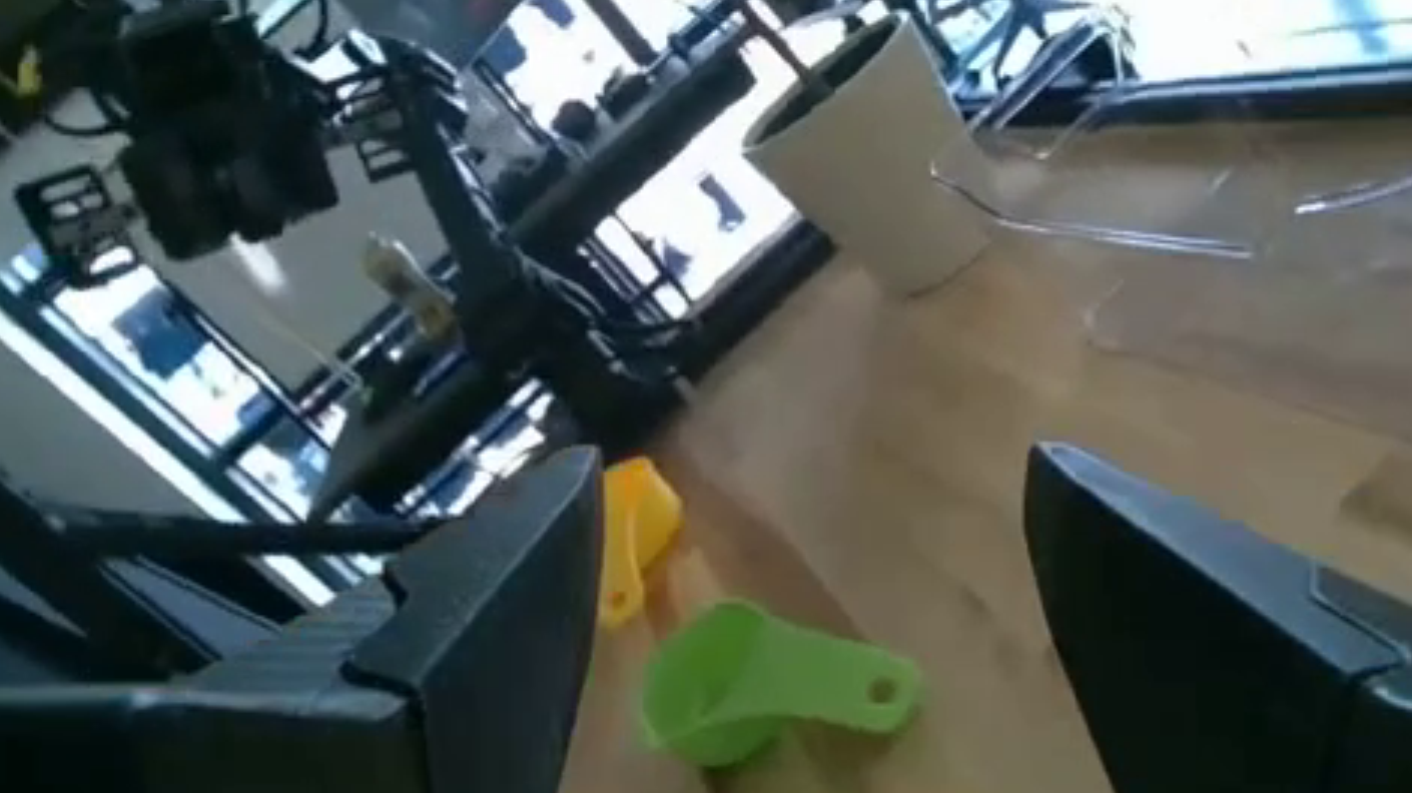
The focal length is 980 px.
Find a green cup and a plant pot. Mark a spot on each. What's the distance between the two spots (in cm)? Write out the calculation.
Green cup: pixel (752, 674), depth ≈ 37.2 cm
Plant pot: pixel (845, 145), depth ≈ 55.6 cm
Difference across the image ≈ 24.1 cm
Depth difference = 55.6 - 37.2 = 18.4 cm
Distance = sqrt(difference across the image^2 + depth difference^2) = sqrt(24.1^2 + 18.4^2) = 30.3 cm
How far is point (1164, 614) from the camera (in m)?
0.08
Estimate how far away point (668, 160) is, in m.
1.20
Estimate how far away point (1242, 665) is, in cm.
6.9
